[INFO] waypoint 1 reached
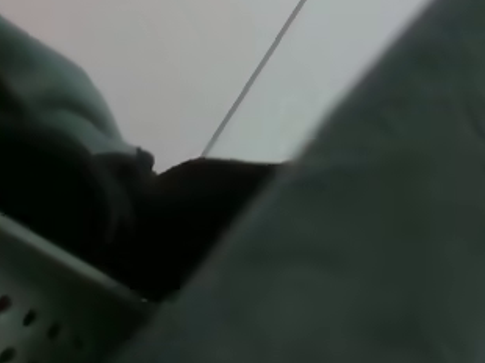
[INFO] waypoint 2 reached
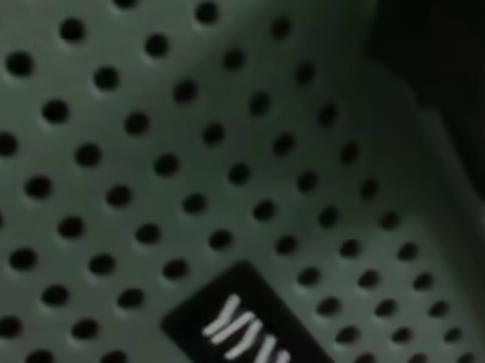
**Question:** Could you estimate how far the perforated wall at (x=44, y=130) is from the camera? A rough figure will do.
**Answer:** About 15 cm.

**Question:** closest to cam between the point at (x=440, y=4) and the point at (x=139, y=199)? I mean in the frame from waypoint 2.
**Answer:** The point at (x=440, y=4).

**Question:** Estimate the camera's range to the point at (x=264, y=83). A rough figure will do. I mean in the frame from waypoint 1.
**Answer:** About 64 cm.

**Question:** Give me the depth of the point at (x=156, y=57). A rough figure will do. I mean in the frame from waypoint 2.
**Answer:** About 15 cm.

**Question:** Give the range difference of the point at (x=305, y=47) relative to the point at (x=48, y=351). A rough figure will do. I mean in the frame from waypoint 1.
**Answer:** About 42 cm.

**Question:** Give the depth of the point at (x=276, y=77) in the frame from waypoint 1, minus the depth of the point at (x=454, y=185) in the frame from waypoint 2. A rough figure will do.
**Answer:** 46 cm.

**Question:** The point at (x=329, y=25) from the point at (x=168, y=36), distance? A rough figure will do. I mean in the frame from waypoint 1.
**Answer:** About 13 cm.

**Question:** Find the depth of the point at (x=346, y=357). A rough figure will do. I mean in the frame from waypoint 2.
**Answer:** About 21 cm.

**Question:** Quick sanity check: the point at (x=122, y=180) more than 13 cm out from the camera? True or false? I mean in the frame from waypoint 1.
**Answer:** True.

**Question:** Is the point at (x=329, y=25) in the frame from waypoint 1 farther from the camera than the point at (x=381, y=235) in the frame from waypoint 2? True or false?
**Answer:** True.

